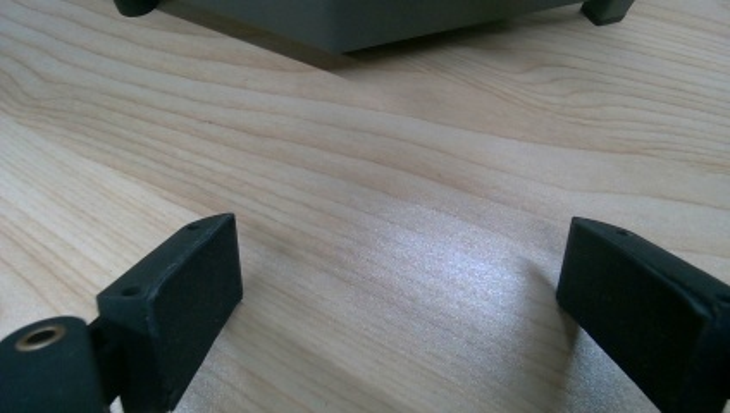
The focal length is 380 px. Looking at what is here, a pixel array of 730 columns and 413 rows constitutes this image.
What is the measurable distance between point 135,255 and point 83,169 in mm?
25

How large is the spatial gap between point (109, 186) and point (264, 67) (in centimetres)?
4.3

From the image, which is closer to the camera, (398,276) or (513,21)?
(398,276)

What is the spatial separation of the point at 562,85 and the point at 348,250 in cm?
6.5

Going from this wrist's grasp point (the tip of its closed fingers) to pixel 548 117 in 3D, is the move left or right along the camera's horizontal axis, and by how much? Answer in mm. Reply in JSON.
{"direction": "right", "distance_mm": 32}

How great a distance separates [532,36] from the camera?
9.6 cm

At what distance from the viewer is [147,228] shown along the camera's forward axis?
0.230ft

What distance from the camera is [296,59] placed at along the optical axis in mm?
92

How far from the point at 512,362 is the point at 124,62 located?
0.11m

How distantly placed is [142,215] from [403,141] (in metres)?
0.05

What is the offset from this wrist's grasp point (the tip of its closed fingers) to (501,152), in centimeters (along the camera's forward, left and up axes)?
(-3.3, -2.0, 1.8)

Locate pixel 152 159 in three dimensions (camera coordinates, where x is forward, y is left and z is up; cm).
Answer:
(7.8, 4.4, 1.0)

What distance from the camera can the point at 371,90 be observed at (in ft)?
0.28

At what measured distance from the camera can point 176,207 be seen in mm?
72

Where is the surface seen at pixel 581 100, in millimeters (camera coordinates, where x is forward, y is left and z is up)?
(86, -50, 24)

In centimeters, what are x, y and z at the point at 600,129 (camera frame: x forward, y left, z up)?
(8.2, -5.2, 1.7)

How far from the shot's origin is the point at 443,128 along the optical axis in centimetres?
8.2

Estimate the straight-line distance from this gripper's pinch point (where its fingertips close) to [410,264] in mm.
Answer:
45

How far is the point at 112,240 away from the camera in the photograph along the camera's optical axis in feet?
0.23

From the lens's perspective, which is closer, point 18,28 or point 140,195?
point 140,195

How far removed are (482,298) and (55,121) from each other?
97 millimetres

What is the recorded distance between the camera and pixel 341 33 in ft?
0.25

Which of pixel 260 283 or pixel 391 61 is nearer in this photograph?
pixel 260 283

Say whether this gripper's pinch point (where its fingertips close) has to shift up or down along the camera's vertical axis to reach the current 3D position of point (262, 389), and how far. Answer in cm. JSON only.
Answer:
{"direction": "down", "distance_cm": 2.2}

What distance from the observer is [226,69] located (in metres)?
0.09
